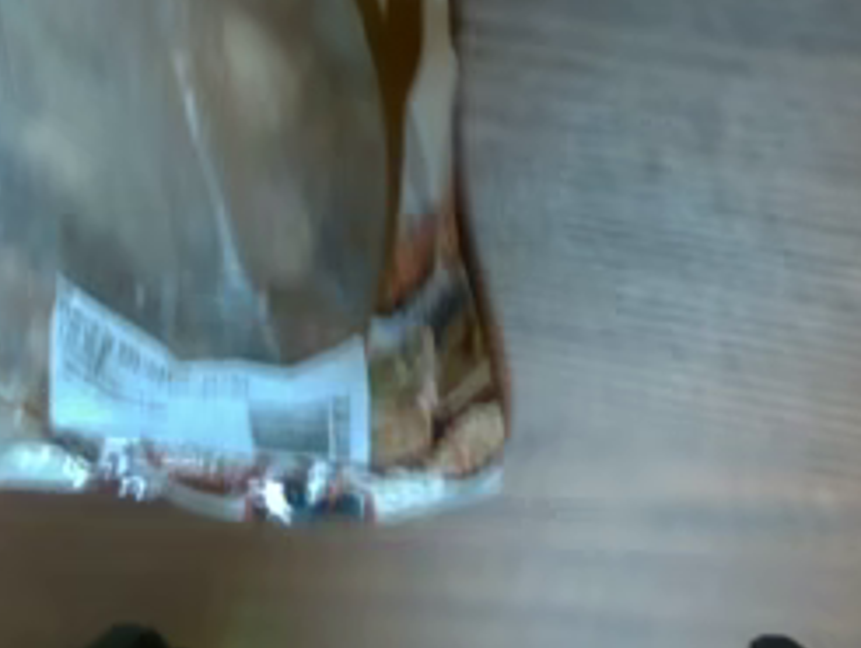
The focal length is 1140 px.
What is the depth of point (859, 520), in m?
0.20
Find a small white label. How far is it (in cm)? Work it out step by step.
Pixel: (232, 408)
Opposite edges: (54, 354), (370, 414)
Span in the image = √((370 − 54)² + (414 − 354)²) = 322 px
Physical span ≈ 4.6 cm
Distance = focal length × physical span ÷ span in the image = 1140 × 4.6 ÷ 322 = 16.3 cm
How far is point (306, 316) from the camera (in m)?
0.15
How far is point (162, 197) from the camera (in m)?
0.14
